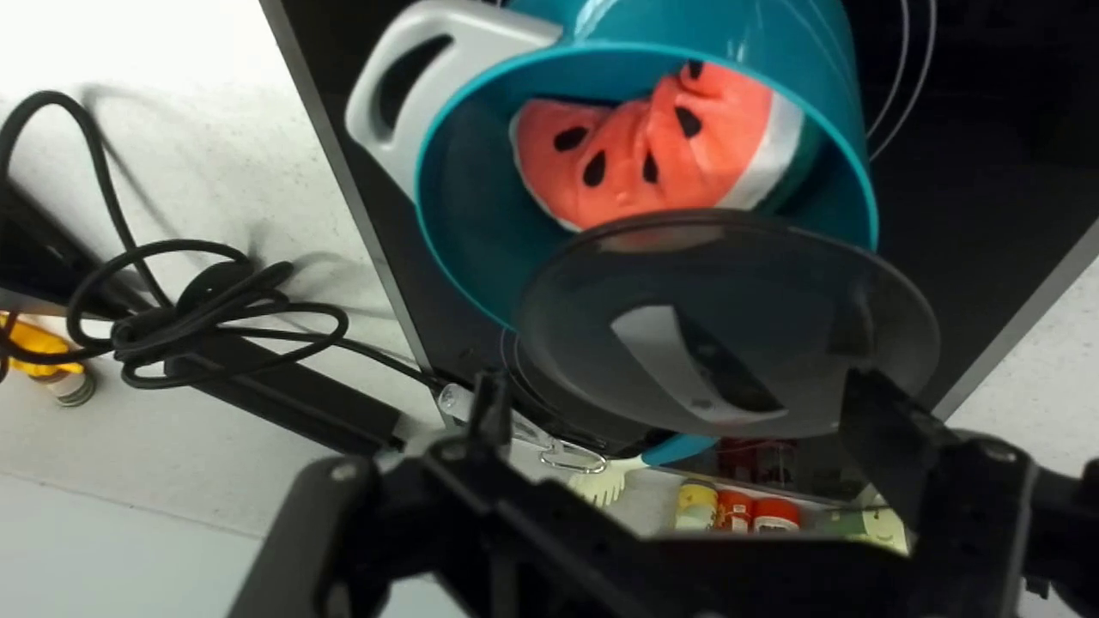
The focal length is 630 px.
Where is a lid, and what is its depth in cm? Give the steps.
Location: (730, 334)
Endpoints: (514, 315), (938, 331)
Span in pixels = √((938 - 514)² + (331 - 315)²) = 424 px
Real span ≈ 10.1 cm
Distance from the camera = focal length × real span / span in pixels = 630 × 10.1 / 424 = 15.0 cm
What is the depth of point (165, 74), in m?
0.27
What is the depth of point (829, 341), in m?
0.15
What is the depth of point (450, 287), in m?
0.34
